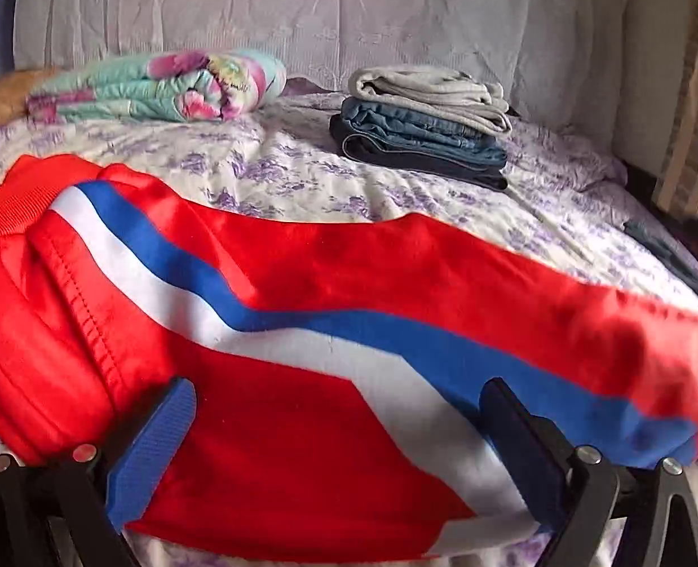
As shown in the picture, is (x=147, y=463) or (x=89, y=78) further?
(x=89, y=78)

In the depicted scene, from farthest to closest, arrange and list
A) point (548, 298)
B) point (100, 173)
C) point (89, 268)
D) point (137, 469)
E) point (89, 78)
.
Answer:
point (89, 78) > point (548, 298) > point (100, 173) > point (89, 268) > point (137, 469)

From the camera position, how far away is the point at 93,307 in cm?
9.5

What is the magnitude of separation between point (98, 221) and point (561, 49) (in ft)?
3.66

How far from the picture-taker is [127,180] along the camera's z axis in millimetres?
135

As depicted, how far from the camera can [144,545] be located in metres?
0.06

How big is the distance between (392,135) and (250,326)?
15.17 inches

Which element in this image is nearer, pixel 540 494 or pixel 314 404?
pixel 540 494

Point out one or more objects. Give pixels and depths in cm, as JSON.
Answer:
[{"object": "purple-flowered bedspread", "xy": [283, 181], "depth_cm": 29.6}, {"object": "folded floral blanket", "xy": [159, 91], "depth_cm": 40.2}]

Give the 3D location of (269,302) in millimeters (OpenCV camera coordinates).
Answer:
(-34, 8, 146)

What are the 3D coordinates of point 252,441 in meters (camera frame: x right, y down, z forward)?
(-0.028, 0.047, 0.092)

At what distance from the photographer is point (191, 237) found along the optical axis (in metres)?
0.14

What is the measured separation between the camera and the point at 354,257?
178mm

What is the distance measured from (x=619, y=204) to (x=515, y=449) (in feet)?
2.98

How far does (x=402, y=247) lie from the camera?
0.19m

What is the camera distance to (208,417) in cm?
9.7

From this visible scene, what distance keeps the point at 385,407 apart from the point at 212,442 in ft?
0.18

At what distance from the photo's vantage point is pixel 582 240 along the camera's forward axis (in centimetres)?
37.4
